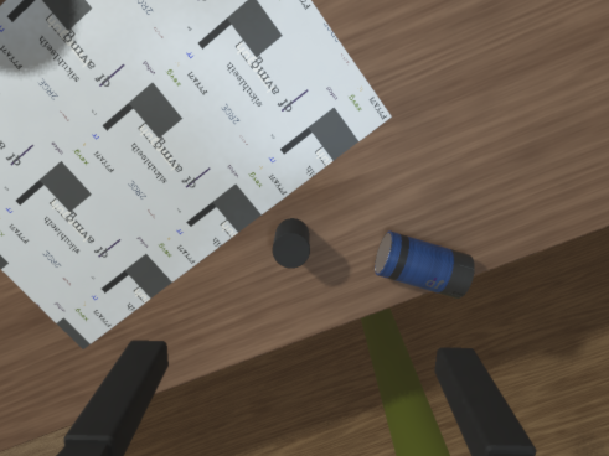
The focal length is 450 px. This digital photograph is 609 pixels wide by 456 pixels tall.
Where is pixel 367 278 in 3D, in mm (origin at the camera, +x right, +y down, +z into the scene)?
(48, 38, 342)

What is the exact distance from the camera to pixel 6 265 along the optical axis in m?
0.338

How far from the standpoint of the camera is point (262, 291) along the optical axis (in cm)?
34.5

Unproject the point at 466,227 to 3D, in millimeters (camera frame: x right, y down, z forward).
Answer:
(120, 0, 331)

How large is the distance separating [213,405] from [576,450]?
24.92 inches

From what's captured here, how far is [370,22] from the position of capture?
29.2 cm

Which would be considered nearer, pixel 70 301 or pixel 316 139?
pixel 316 139

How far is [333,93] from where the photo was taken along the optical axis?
0.997ft

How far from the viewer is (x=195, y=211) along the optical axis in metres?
0.327

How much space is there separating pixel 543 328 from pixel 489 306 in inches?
4.82

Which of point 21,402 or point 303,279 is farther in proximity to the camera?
point 21,402

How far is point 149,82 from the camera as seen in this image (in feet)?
0.989

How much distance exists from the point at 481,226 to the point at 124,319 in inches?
11.06

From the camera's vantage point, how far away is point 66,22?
0.954 ft

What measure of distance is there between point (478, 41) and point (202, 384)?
2.988ft

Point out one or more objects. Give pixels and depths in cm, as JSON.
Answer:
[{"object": "cylinder", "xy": [292, 243], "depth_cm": 29.5}, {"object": "battery", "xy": [424, 265], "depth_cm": 30.5}]

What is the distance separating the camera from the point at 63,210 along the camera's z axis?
0.326 meters
